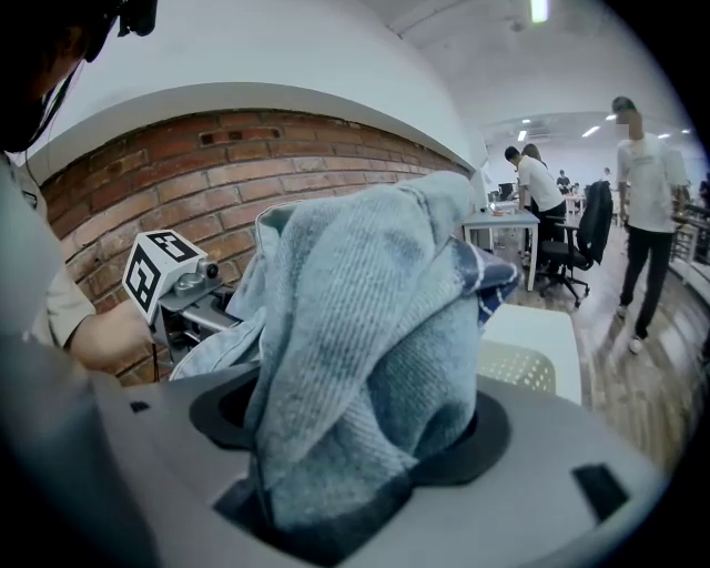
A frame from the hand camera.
Operator: From the camera, how far is pixel (273, 168)?
(A) 75.0 cm
(B) 146.1 cm
(C) 284.5 cm
(D) 38.5 cm
Robot: D
Operator: Now find how far pixel (333, 144) is from pixel (295, 141).
(A) 15.0 cm
(B) 7.3 cm
(C) 1.7 cm
(D) 3.5 cm
Robot: A
Operator: What's the distance to pixel (478, 173) from the camera position?
(A) 187.0 cm
(B) 54.3 cm
(C) 346.9 cm
(D) 100.8 cm
Robot: A
Operator: How far into the scene is pixel (333, 144), counting from the camera?
(A) 96.6 cm
(B) 49.5 cm
Robot: B
Operator: How far are pixel (201, 303) and pixel (275, 158) from each other?
(A) 207.3 cm
(B) 74.6 cm
(C) 44.8 cm
(D) 124.4 cm
Robot: C
Operator: How far is pixel (478, 173) from pixel (273, 168)?
(A) 293.6 cm
(B) 154.1 cm
Robot: A
